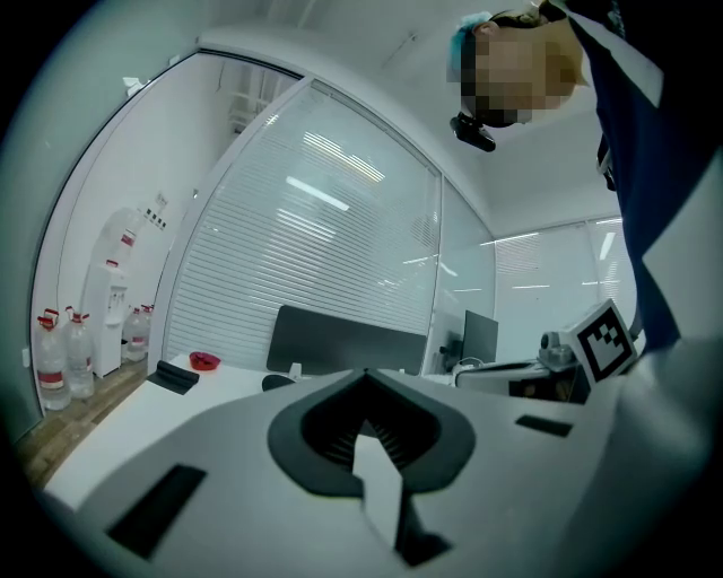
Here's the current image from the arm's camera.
Let me know the depth of the surface at [514, 264]. Use metres. -> 1.701
What's the distance from my viewpoint to the surface at [375, 216], in metres? -> 0.852
From the camera, how far is the surface at [369, 352], in metres? -> 0.743
Which is more close to camera, the surface at [292, 146] or the surface at [479, 156]? -> surface at [292, 146]
